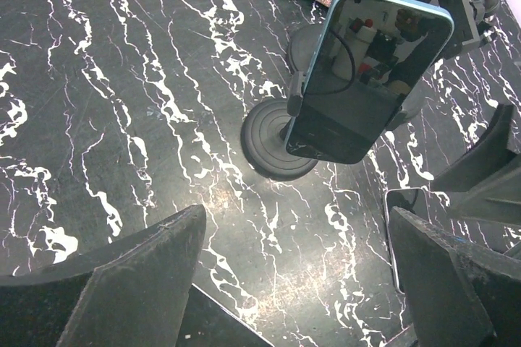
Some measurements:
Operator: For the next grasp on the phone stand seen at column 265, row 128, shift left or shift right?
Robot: Left.
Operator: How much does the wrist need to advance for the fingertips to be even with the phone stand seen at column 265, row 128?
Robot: 22.6 cm.
